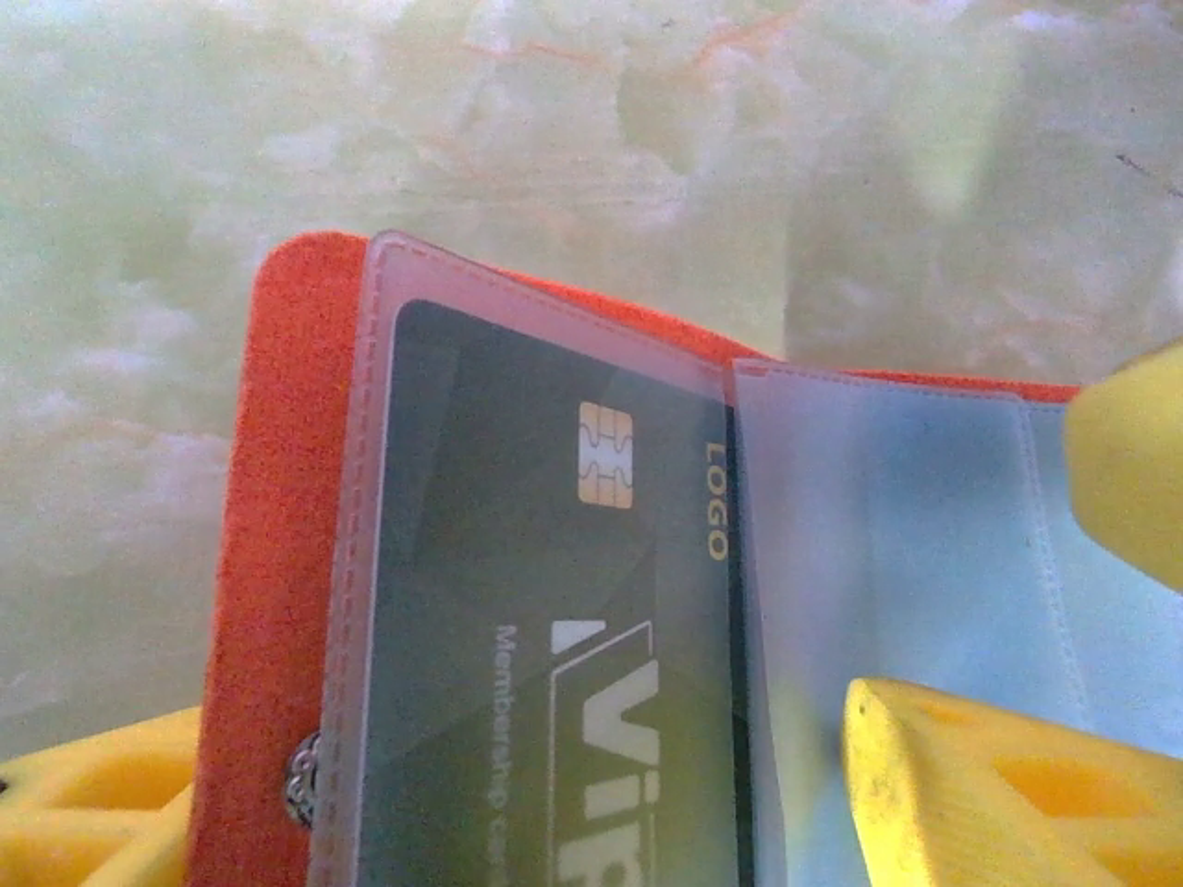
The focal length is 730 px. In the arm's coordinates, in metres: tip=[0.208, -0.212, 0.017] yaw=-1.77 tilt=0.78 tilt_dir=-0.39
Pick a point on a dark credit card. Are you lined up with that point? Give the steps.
Dark credit card: at (557, 740)
Spot straight below the gripper: (599, 669)
Error right in the image ~ -0.009 m
Error up in the image ~ -0.005 m
Image right, in the arm's axes = (cos(yaw), sin(yaw)) = (cos(-1.77), sin(-1.77)) = (-0.198, -0.980)
Image up, in the arm's axes = (-sin(yaw), cos(yaw)) = (0.980, -0.198)
Move = error right * image right + error up * image up = -0.009 * (-0.198, -0.980) + (-0.005) * (0.980, -0.198) = (-0.003, 0.010) m
Goal = tip + move = (0.208, -0.212) + (-0.003, 0.010) = (0.205, -0.202) m
Distance to move = sqrt((-0.003)**2 + 0.010**2) = 0.010 m
Lined up (within 0.02 m)? 0.010 < 0.02, so yes
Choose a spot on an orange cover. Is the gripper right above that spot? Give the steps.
Orange cover: at (265, 673)
Spot straight below the gripper: (599, 669)
Error right in the image ~ -0.033 m
Error up in the image ~ 0.002 m
Image right, in the arm's axes = (cos(yaw), sin(yaw)) = (cos(-1.77), sin(-1.77)) = (-0.198, -0.980)
Image up, in the arm's axes = (-sin(yaw), cos(yaw)) = (0.980, -0.198)
Move = error right * image right + error up * image up = -0.033 * (-0.198, -0.980) + 0.002 * (0.980, -0.198) = (0.008, 0.032) m
Goal = tip + move = (0.208, -0.212) + (0.008, 0.032) = (0.216, -0.180) m
Distance to move = sqrt(0.008**2 + 0.032**2) = 0.033 m
Lined up (within 0.02 m)? 0.033 >= 0.02, so no
